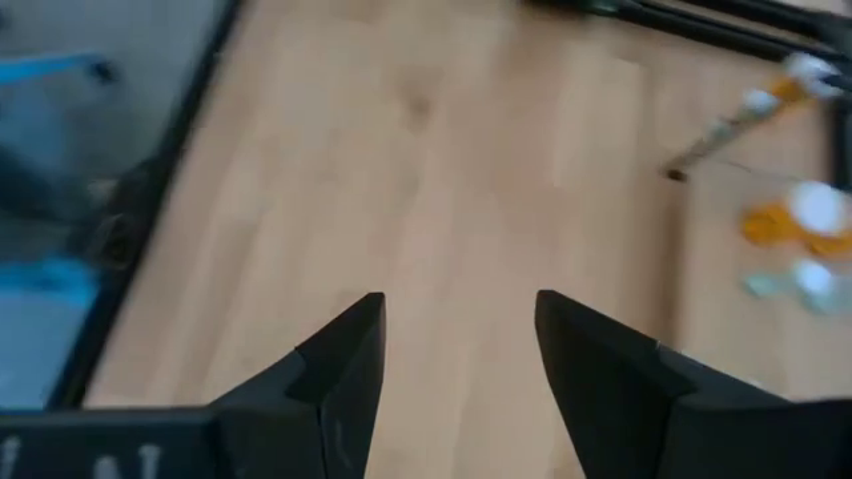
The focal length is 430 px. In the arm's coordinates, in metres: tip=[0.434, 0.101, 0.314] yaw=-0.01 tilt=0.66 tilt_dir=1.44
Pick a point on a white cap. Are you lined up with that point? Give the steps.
White cap: pixel (815, 201)
Spot straight below the gripper: (402, 349)
Error right in the picture ≈ 0.353 m
Error up in the picture ≈ 0.121 m
Picture right, in the arm's axes = (cos(yaw), sin(yaw)) = (cos(-0.01), sin(-0.01)) = (1.000, -0.010)
Picture up, in the arm's axes = (-sin(yaw), cos(yaw)) = (0.010, 1.000)
Move = error right × picture right + error up × picture up = 0.353 × (1.000, -0.010) + 0.121 × (0.010, 1.000) = (0.354, 0.117) m
Target = tip + move = (0.434, 0.101) + (0.354, 0.117) = (0.788, 0.218) m
Length of the move = √(0.354² + 0.117²) = 0.373 m
Lined up (within 0.02 m)? 0.373 ≥ 0.02, so no
